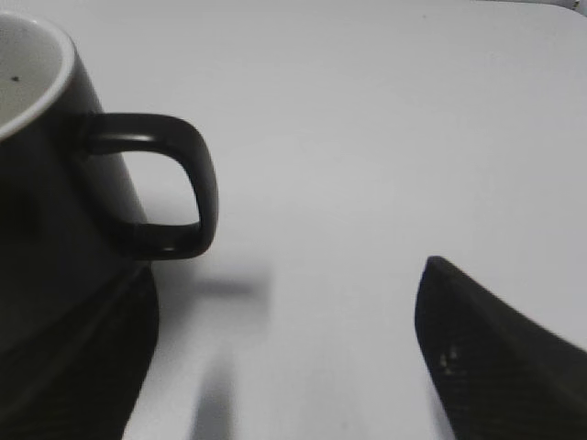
what's the side-to-side gap from the fingers to the mug located at <42, 201>
Answer in inches. Return JSON. Positive means right.
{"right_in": -2.4}
For the mug located at <42, 201>, give the up-or-down offset from the gripper's boresight in the wrist image. Answer in inches. Return JSON. Use signs: + is up.
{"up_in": 1.1}
How far forward of the tool tip is the mug located at <42, 201>, along the tool axis, in inches? Return JSON.
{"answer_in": 0.2}
